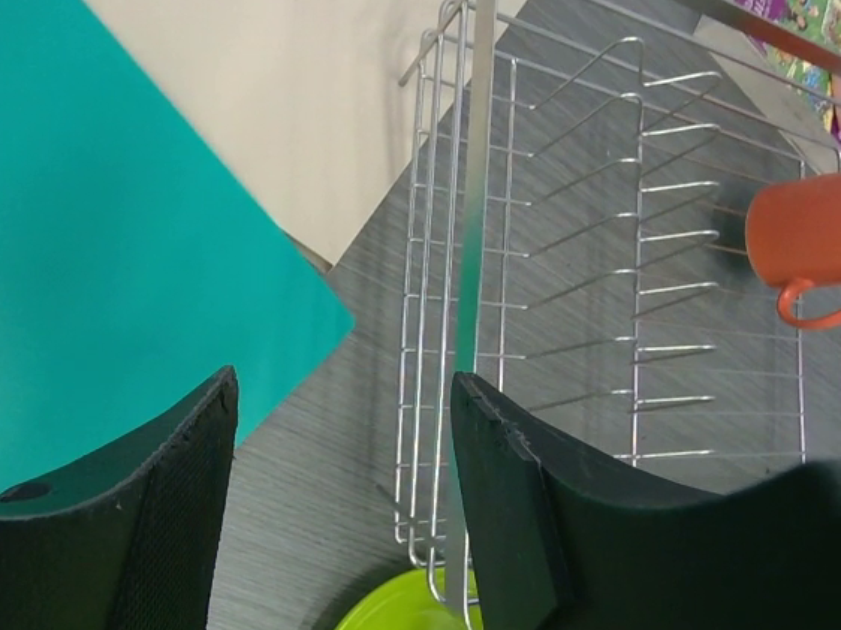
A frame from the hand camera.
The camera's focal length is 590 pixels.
If you had to nudge the orange mug out of the gripper's reach, which direction, right or left, in the camera frame would you nudge it?
right
Which way should the camera pan to push the orange mug further from the centre of the view, left or right?
left
